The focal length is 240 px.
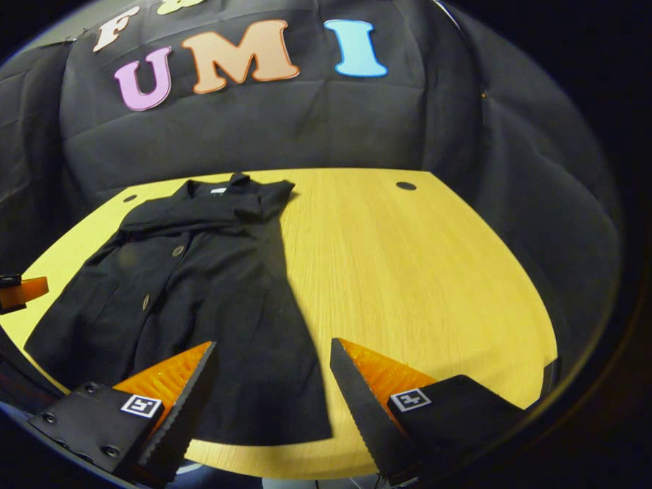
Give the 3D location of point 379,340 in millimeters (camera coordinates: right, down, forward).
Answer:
(56, 102, 213)

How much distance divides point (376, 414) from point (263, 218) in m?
0.351

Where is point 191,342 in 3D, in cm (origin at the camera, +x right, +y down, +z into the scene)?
(-12.8, 11.1, 19.2)

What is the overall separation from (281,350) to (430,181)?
638mm

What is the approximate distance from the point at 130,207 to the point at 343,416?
71.5cm

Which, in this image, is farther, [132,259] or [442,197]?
[442,197]

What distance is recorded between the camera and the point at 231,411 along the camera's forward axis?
5.53 inches

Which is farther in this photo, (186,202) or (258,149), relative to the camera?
(258,149)

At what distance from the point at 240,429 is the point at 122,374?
0.452 feet

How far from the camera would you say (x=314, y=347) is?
203 millimetres

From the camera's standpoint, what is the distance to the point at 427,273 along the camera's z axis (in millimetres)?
298

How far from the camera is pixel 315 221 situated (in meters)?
0.405

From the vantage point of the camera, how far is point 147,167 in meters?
0.682

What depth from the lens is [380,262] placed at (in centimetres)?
31.4

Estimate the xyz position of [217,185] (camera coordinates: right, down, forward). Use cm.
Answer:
(-25.9, -17.2, 53.6)

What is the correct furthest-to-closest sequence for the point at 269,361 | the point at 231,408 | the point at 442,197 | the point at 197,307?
the point at 442,197 → the point at 197,307 → the point at 269,361 → the point at 231,408

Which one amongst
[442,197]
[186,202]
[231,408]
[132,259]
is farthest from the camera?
[442,197]

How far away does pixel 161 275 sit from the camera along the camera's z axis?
0.255 metres

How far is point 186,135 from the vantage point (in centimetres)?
64.0

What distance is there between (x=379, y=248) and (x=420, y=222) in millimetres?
132

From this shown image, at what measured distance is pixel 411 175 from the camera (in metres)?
0.661

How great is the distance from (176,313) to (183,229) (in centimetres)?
18.1
